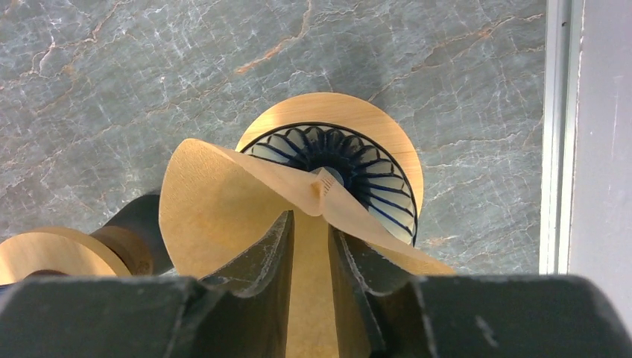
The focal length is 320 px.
(1) I'd like to know which is nearer the camera: point (x=345, y=47) or point (x=59, y=134).
Solution: point (x=345, y=47)
(2) Depth to point (x=124, y=91), please.
Solution: 34.2 centimeters
(3) I want the depth gap: how far behind point (x=345, y=256) is point (x=136, y=174)?
Solution: 27.3 centimeters
(4) How far is point (x=85, y=101) from where the picture was taken?
Solution: 34.9 centimeters
(5) Camera distance of point (x=147, y=198)?
Solution: 35.7 centimeters
(6) How far apart, point to point, are point (x=345, y=47) and point (x=147, y=198)?
Solution: 26.7 centimeters
